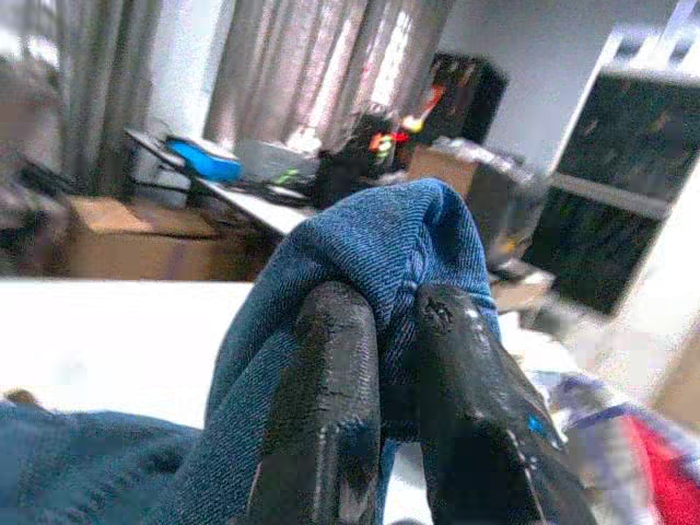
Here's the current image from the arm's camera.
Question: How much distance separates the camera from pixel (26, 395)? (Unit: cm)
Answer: The distance between the lens and pixel (26, 395) is 33.3 centimetres.

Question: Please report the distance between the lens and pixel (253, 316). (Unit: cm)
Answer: The distance from the camera to pixel (253, 316) is 10.8 centimetres.

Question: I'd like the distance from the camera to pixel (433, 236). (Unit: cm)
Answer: Looking through the camera, pixel (433, 236) is about 11.5 centimetres away.

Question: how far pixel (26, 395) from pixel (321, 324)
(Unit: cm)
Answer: Straight-line distance, pixel (26, 395) to pixel (321, 324): 36.1 centimetres.

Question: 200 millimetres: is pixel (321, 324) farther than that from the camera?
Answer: No

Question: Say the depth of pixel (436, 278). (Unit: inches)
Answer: The estimated depth of pixel (436, 278) from the camera is 4.2 inches.

